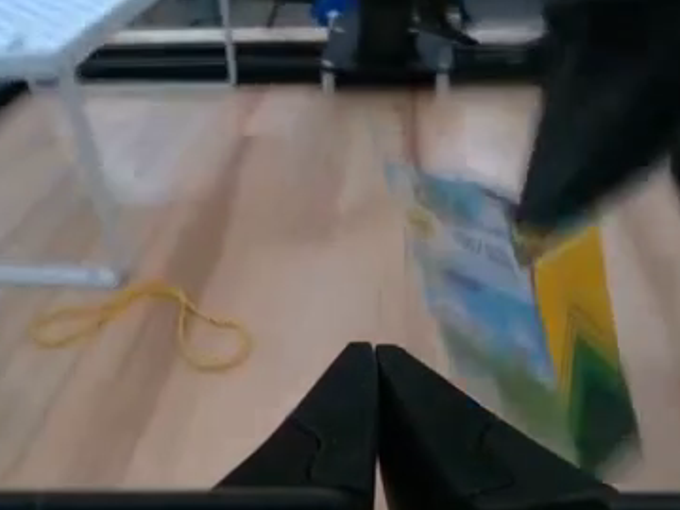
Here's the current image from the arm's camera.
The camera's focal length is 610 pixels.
distance from camera to the spot at pixel <76, 206> in inches?
Answer:
~16.9 inches
Determine whether the spot at pixel <495, 95> is positioned farther from the camera than the spot at pixel <206, 170>.
Answer:
yes
nearer the camera? the spot at pixel <123, 214> or the spot at pixel <97, 40>
Answer:
the spot at pixel <97, 40>
How far is the spot at pixel <174, 114> from me, looking through this camera in inches?
Answer:
~22.0 inches
How far apart are the spot at pixel <305, 359> and the spot at pixel <206, 170> in real space, point to point in inches?
Answer:
~8.6 inches
Quick check: how far is the spot at pixel <123, 214> from the spot at pixel <495, 95> in inches?
Answer:
~13.6 inches
